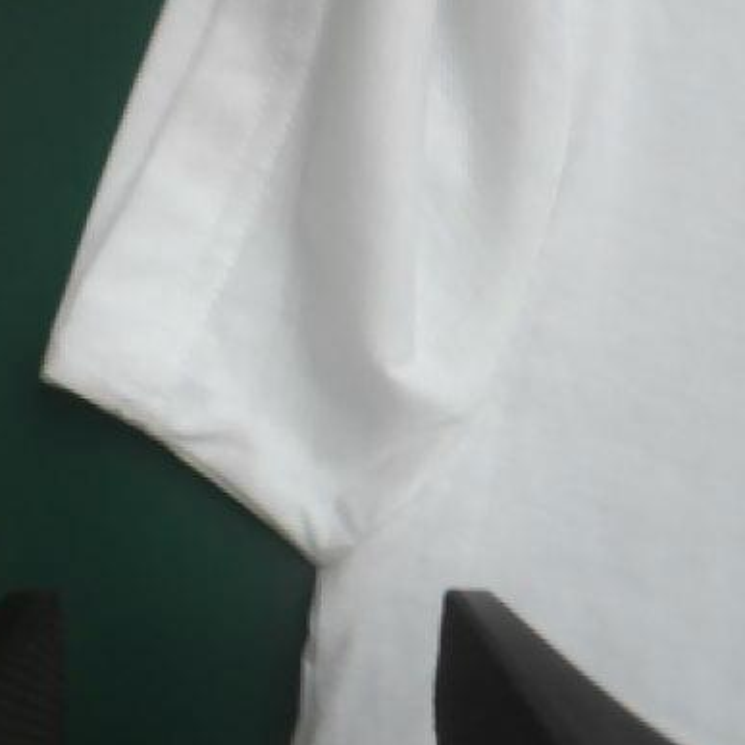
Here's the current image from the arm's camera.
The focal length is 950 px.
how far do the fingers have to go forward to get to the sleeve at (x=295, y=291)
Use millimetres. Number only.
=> 71
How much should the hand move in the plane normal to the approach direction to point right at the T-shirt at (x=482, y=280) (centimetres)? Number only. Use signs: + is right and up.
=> [4.2, 3.2]
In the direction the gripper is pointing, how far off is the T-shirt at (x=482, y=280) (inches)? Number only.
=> 2.8
